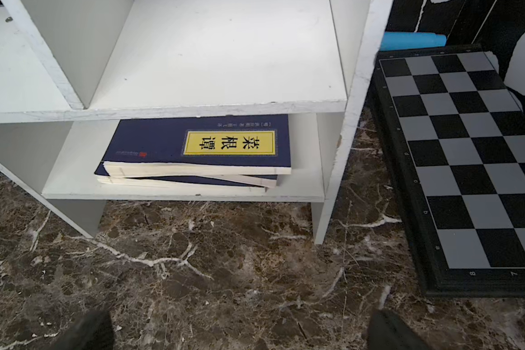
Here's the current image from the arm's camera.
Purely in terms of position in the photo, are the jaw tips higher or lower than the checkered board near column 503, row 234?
lower

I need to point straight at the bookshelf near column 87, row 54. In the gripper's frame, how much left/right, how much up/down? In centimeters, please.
11.0 centimeters to the left, 4.6 centimeters up

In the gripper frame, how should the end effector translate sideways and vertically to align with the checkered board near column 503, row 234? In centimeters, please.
29.3 centimeters to the right, 13.9 centimeters down

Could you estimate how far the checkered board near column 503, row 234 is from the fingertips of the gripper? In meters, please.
around 0.381 meters

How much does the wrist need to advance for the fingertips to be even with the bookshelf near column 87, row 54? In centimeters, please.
around 16.4 centimeters

